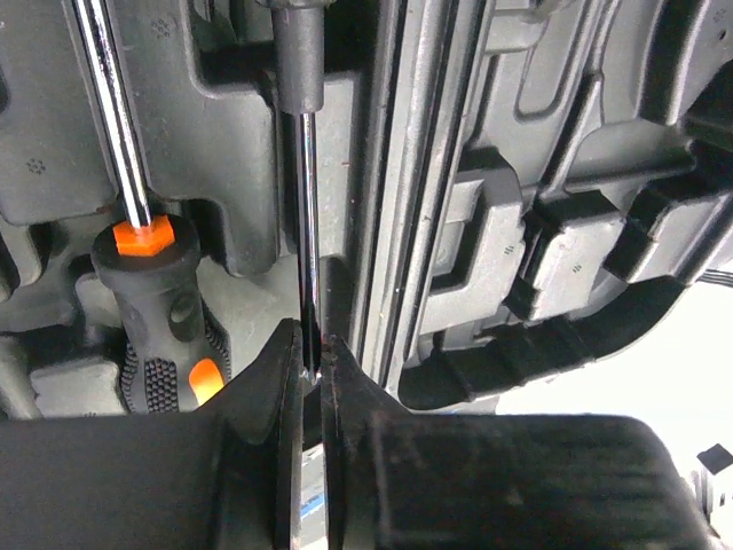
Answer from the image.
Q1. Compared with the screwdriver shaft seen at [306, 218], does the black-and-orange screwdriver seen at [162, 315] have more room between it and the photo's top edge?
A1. yes

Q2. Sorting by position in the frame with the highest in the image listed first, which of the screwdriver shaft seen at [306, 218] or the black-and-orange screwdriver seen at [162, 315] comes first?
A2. the screwdriver shaft

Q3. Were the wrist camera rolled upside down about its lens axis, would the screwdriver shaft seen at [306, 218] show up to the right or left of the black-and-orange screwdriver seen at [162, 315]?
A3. left

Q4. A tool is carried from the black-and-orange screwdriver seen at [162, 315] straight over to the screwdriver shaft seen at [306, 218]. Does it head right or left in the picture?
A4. right

